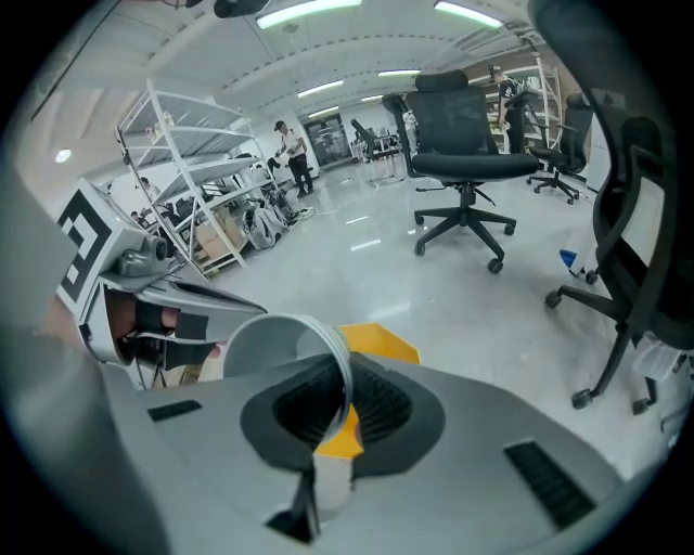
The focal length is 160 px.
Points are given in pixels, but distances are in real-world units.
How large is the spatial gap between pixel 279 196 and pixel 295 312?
1863 millimetres

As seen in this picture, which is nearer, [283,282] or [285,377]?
[285,377]

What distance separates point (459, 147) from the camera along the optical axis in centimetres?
70.8

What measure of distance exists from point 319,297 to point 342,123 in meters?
6.435

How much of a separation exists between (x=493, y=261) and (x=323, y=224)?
1.416 metres

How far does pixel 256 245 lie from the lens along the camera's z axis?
1.554m

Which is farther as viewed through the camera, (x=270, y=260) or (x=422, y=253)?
(x=270, y=260)

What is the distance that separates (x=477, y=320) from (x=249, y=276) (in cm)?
149.0

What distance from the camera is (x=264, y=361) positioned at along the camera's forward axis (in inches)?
4.27

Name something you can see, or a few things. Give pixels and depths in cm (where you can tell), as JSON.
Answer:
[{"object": "paper cup", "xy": [269, 345], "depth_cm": 11.0}, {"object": "white metal shelving rack", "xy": [193, 192]}]

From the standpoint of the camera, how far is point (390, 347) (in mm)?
287

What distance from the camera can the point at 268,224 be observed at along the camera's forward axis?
5.062ft

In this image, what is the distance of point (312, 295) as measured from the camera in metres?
0.852

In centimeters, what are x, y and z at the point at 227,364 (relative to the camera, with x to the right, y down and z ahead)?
(-8.8, 6.7, 9.6)

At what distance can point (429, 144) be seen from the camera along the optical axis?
78.1 cm

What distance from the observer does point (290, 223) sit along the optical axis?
196.3 centimetres

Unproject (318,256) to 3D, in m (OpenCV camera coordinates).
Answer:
(-0.201, -0.132, 1.149)

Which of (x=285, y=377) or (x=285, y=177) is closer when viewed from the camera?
(x=285, y=377)
